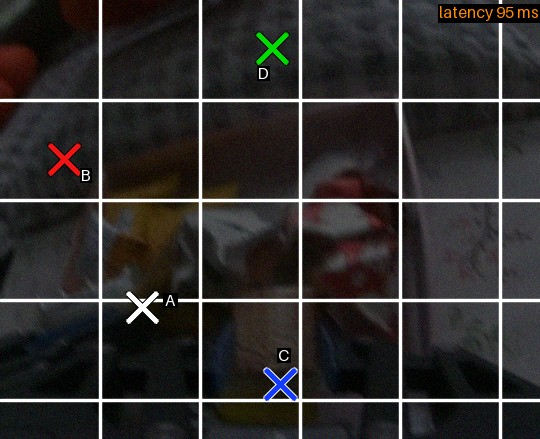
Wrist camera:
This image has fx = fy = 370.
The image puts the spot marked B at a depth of 34 cm.
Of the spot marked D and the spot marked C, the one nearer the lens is the spot marked C.
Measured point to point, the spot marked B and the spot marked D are 23 cm apart.
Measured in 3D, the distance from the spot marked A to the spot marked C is 9 cm.
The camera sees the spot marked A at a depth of 19 cm.
